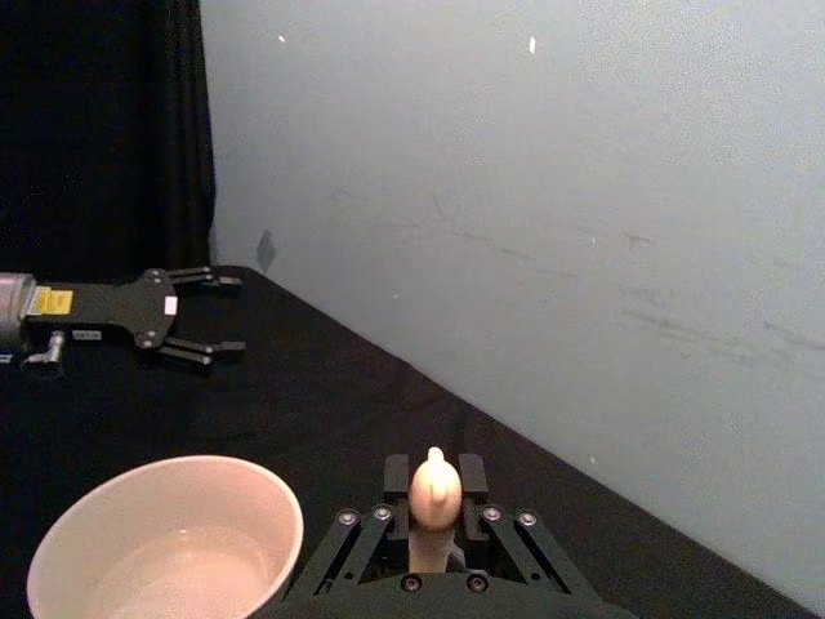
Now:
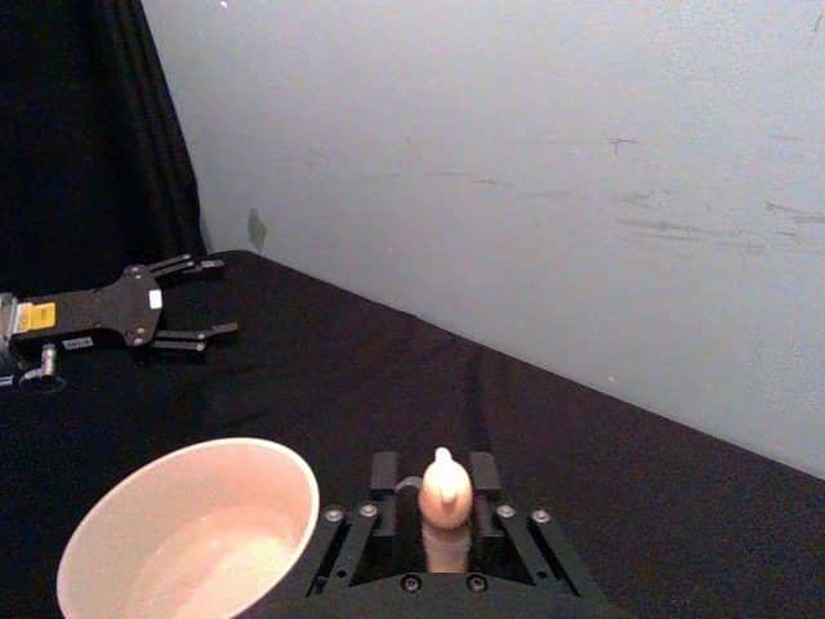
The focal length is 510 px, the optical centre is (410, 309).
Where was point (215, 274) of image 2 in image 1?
[230, 290]
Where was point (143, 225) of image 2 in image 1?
[156, 226]
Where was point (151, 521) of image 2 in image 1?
[129, 528]
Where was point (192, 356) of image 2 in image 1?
[196, 368]
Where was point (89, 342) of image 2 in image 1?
[98, 336]
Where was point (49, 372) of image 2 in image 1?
[54, 358]
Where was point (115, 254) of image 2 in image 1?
[126, 251]
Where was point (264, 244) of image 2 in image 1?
[271, 266]
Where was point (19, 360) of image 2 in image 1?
[25, 341]
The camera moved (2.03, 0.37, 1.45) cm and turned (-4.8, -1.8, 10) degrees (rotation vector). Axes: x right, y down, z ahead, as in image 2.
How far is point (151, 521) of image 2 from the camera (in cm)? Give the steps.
Same point in image 1: (129, 528)
Lens distortion: small
With the camera's turn undone = (129, 528) rotated by (4.8, 1.8, -10) degrees = (195, 518)
Disparity in x = 195 - 151 = 44 px
Pixels from centre = 195 - 410 = -215 px
Depth = (focal length * move right - pixels from centre * move ahead) / disparity = (510 * 2.03 - (-215) * 1.45) / 44 = (1035.3 - (-311.75)) / 44 = 1347.05 / 44 = 30.6 cm
